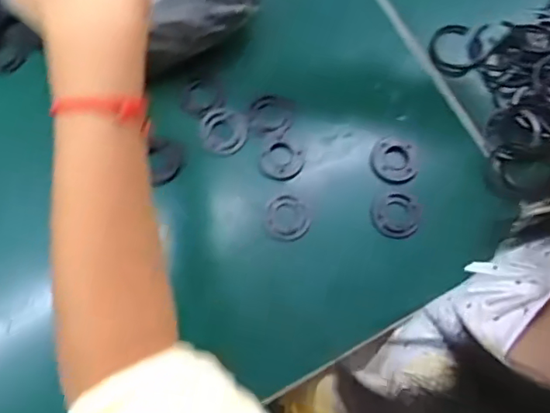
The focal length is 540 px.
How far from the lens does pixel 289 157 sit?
50.6 cm

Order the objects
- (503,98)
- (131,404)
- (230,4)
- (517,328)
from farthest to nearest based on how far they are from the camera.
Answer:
(503,98) → (230,4) → (517,328) → (131,404)

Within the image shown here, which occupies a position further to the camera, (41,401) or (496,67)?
(496,67)

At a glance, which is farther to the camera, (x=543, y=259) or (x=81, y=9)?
(x=543, y=259)

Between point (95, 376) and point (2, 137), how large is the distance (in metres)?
0.340

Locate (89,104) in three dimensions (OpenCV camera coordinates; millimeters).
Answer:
(-99, -54, 292)

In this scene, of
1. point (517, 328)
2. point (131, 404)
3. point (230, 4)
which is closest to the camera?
point (131, 404)

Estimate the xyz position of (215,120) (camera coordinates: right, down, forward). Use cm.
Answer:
(-5.6, -8.1, 51.5)

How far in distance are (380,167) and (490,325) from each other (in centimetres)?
21.5

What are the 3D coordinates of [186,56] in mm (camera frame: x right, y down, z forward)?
(-83, -140, 511)

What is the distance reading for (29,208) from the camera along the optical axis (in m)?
0.558

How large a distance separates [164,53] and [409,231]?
0.899 feet

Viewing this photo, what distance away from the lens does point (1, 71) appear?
534mm

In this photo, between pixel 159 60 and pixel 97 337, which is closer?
pixel 97 337

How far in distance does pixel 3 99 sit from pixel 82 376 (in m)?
0.353

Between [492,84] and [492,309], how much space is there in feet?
0.944

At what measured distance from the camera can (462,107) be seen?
525 mm

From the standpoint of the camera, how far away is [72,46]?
29.1 cm

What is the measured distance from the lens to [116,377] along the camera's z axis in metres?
0.293

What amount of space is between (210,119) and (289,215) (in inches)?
4.65

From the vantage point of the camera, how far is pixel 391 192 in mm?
497

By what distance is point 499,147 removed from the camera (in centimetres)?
50.6

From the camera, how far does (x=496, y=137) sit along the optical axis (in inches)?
20.06
